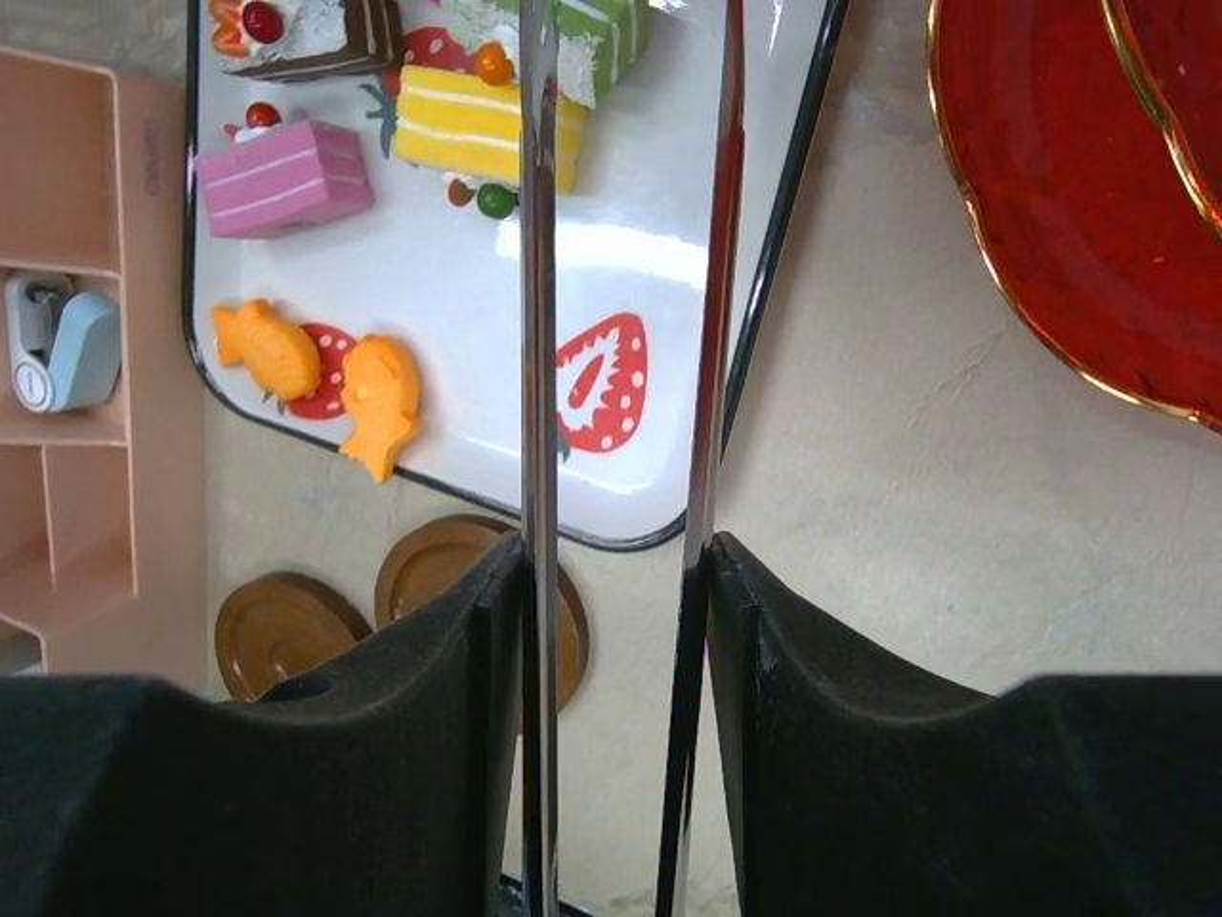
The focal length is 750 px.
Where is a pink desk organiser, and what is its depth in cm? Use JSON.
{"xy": [104, 482], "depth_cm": 37.6}
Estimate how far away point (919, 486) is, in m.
0.275
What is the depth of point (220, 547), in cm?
41.0
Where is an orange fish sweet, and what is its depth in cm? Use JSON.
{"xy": [379, 396], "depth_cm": 31.8}
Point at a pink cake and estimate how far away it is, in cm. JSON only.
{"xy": [277, 182], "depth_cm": 30.0}
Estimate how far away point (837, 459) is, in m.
0.283
